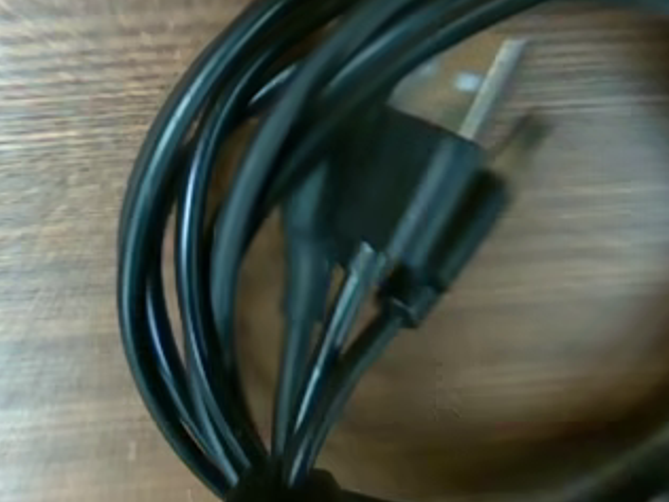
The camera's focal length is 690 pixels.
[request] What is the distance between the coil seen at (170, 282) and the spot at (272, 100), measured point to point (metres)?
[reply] Around 0.035 metres.
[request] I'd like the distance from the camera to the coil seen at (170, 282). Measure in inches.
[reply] About 4.6 inches from the camera.
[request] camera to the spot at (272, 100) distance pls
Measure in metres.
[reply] The spot at (272, 100) sits about 0.105 metres away.
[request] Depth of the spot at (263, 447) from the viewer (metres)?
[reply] The depth is 0.117 metres.
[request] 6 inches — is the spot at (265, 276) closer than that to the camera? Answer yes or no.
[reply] yes
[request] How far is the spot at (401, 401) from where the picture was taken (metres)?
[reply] The camera is 0.129 metres from the spot at (401, 401).
